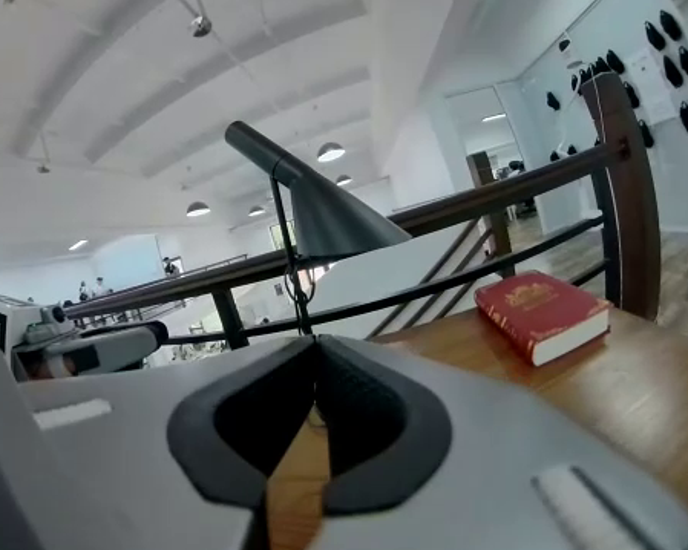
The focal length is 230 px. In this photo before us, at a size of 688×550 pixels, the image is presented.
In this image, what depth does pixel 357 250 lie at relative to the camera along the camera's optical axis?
0.292 meters

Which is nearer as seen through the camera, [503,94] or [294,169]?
[294,169]

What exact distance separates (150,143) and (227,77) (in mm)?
2362

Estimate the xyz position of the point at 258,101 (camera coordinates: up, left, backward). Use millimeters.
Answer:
(3394, 1670, -3536)

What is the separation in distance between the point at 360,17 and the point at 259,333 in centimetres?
426.2

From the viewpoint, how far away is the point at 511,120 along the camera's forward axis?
281.4 centimetres

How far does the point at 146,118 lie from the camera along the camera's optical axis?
8.640 feet

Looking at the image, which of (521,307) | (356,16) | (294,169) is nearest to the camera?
(294,169)

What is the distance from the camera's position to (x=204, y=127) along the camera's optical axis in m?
3.654

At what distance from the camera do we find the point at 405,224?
0.640m

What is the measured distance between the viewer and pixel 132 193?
12.935 feet

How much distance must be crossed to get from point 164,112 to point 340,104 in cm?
384.6

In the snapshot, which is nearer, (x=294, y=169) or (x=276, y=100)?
(x=294, y=169)

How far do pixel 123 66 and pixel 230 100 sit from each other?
2033mm

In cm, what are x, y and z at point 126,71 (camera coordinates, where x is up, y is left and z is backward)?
(262.6, 296.1, -150.7)

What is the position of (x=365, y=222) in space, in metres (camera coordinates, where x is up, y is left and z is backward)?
(0.069, -0.029, -0.302)

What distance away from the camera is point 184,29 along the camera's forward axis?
1413mm

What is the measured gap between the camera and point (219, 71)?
2.380m

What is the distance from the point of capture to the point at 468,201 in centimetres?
62.0

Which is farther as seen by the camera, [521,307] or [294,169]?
[521,307]

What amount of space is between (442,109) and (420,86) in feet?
2.988

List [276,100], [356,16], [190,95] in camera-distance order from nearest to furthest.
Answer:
[356,16] → [190,95] → [276,100]

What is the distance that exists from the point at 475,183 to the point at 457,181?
119.7 centimetres
